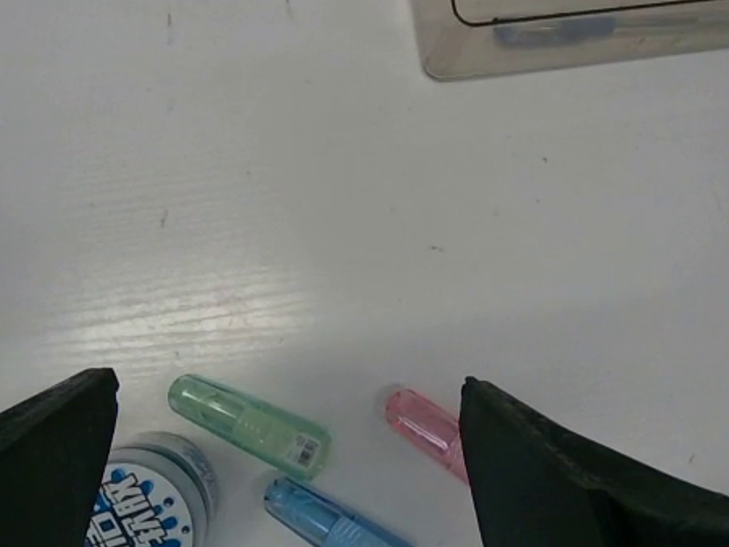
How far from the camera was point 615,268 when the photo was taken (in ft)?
1.157

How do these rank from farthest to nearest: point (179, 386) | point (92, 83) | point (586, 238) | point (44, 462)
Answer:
point (586, 238) > point (92, 83) > point (179, 386) > point (44, 462)

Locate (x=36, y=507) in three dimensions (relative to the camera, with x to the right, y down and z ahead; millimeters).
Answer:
(-56, 40, 101)

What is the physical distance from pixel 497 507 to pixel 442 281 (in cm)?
22.6

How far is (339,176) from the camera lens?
337mm

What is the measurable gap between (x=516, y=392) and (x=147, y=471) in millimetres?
192

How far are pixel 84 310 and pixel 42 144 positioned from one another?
0.292ft

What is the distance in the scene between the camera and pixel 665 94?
0.369 metres

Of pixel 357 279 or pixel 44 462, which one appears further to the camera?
pixel 357 279

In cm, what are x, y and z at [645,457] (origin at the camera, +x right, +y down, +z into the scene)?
(14.9, 9.8, 34.3)

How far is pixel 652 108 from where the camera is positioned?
0.367 m

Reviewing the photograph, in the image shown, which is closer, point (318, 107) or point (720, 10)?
point (318, 107)

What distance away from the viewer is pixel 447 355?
334 mm

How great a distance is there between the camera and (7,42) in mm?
321

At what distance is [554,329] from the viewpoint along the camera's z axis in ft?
1.128

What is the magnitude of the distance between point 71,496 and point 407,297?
235mm

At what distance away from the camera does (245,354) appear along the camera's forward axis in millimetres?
319

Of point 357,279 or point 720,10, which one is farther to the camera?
point 720,10

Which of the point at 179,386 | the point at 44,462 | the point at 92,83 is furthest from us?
the point at 92,83

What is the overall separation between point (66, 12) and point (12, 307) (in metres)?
0.157

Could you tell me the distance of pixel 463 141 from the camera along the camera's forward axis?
13.75 inches

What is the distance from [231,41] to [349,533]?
0.855ft

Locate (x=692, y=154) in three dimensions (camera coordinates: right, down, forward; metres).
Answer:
(0.179, -0.065, 0.367)
